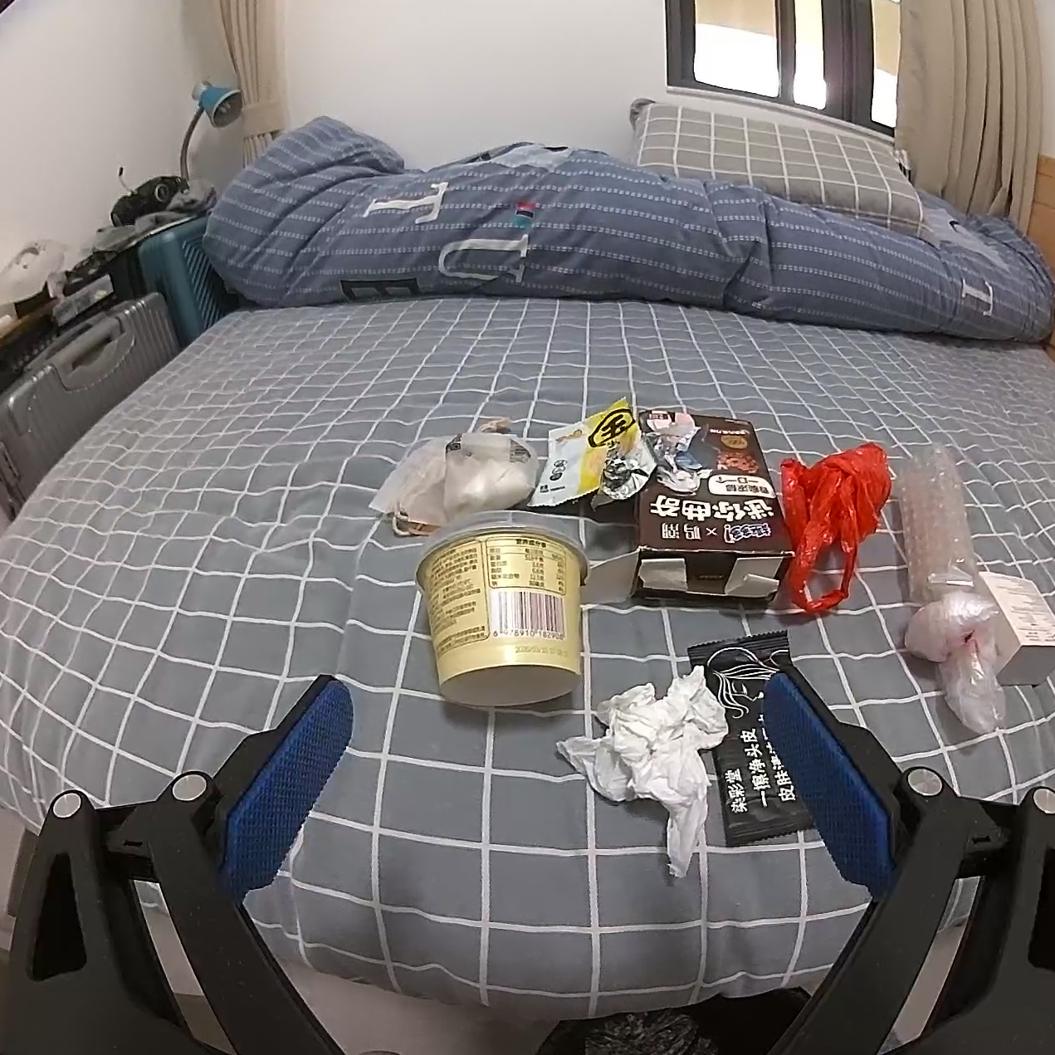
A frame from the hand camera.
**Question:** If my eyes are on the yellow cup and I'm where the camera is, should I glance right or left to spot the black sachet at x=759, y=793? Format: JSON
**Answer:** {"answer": "right"}

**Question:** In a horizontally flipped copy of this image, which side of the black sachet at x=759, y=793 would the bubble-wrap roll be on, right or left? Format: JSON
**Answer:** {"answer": "left"}

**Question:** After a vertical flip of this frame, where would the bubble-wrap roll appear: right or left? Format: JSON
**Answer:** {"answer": "right"}

